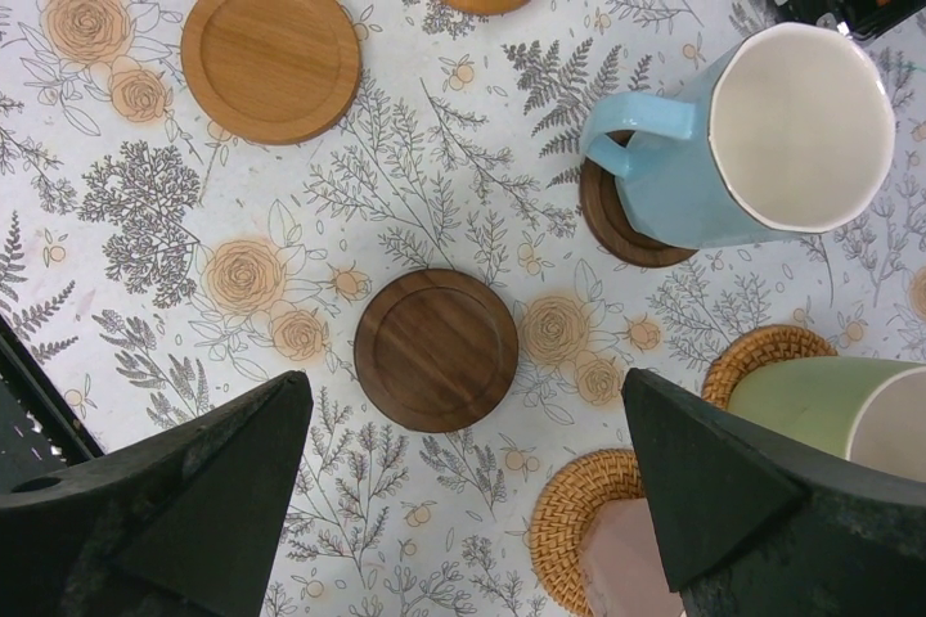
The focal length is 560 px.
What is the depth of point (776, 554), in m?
0.077
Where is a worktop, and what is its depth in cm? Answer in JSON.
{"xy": [113, 257], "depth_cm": 28.2}
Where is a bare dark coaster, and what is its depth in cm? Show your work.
Position in the image: (437, 348)
Opposite edges: (378, 292), (493, 408)
Span in pixels = √((493 - 378)² + (408 - 292)²) = 163 px
Actual span ≈ 9.0 cm
Depth = focal length × actual span / span in pixels = 560 × 9.0 / 163 = 30.9 cm
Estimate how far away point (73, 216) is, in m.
0.278
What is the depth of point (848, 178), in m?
0.230
